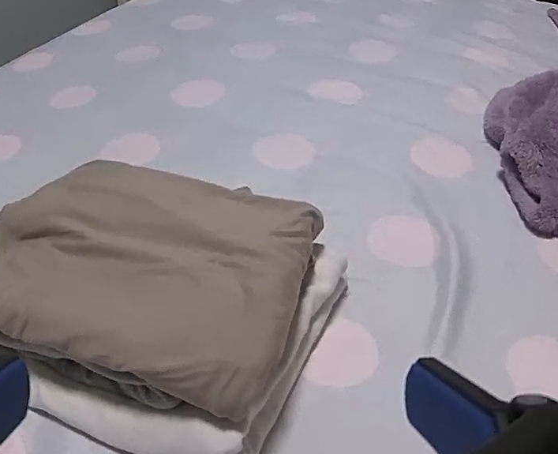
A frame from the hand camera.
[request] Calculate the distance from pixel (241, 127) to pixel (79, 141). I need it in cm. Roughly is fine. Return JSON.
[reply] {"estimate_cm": 20}
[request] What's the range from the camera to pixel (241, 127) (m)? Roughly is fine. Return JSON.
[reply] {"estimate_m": 0.70}
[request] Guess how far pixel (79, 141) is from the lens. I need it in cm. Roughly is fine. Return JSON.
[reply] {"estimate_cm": 69}
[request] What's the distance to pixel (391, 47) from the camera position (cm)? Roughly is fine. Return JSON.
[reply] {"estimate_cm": 87}
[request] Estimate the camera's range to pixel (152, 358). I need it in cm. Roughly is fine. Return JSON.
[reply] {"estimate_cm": 33}
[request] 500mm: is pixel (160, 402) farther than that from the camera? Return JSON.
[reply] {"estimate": false}
